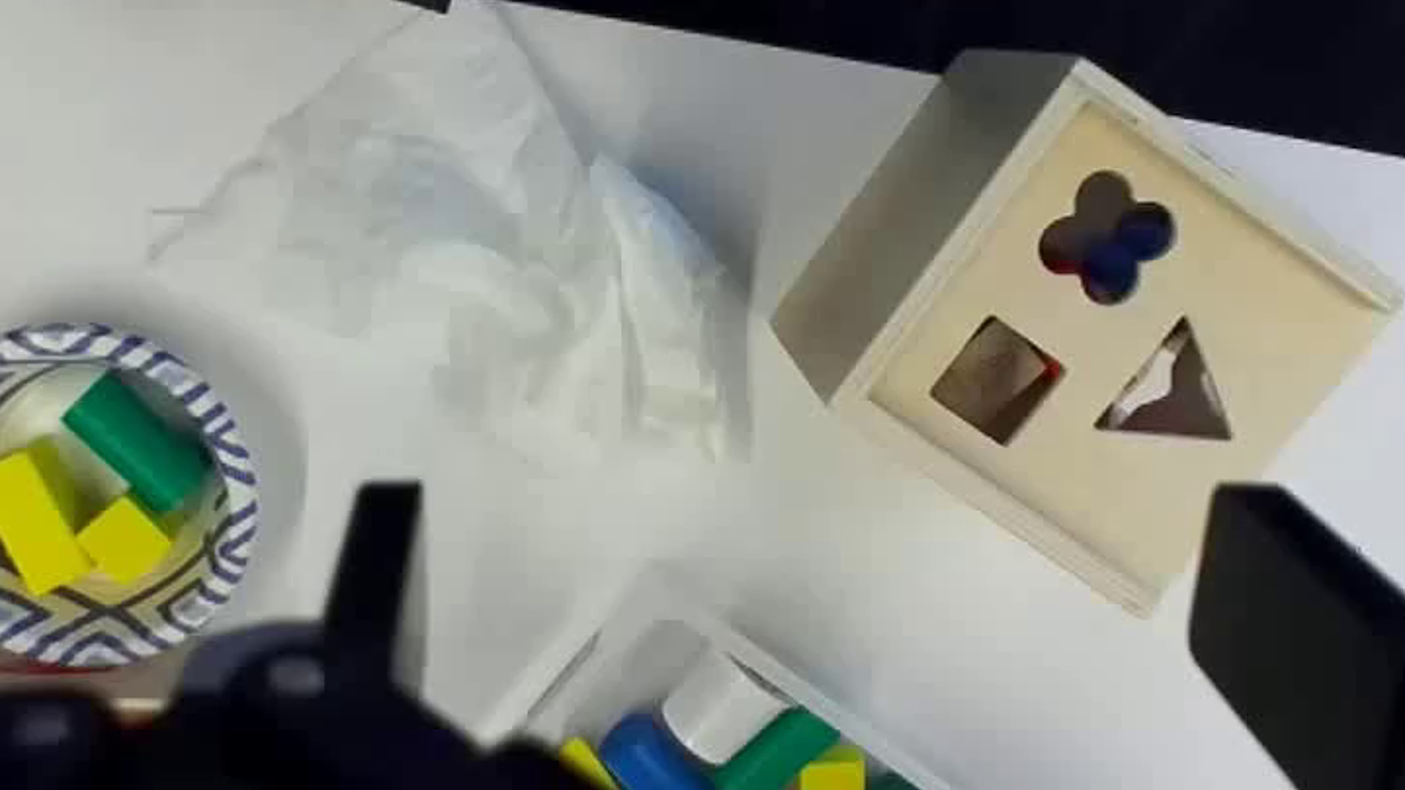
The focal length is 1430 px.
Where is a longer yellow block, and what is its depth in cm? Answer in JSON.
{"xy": [32, 515], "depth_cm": 60.9}
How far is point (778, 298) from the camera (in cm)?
61.4
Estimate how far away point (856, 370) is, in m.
0.476
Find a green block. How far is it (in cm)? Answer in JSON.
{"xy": [139, 438], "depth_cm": 60.3}
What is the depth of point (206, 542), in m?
0.633
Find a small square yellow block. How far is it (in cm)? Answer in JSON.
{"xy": [124, 542], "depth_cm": 61.1}
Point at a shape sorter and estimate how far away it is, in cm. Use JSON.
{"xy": [1183, 448], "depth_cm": 49.3}
